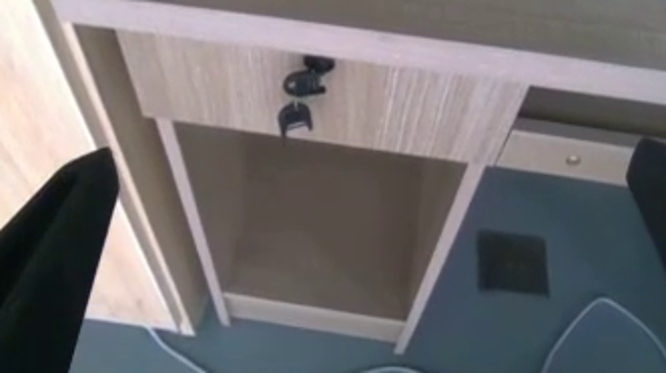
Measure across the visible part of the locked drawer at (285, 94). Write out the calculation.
Actual span ≈ 28.3 cm
Edges: (132, 74), (509, 124)
Span in the image = √((509 − 132)² + (124 − 74)²) = 380 px
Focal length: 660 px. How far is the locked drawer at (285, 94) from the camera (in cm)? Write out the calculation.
Distance from the camera = focal length × actual span ÷ span in the image = 660 × 28.3 ÷ 380 = 49.2 cm
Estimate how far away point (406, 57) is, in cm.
41.4
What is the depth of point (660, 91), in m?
0.409
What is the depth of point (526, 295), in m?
1.066
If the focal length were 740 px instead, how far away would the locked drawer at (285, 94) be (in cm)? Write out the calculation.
Distance from the camera = focal length × actual span ÷ span in the image = 740 × 28.3 ÷ 380 = 55.1 cm
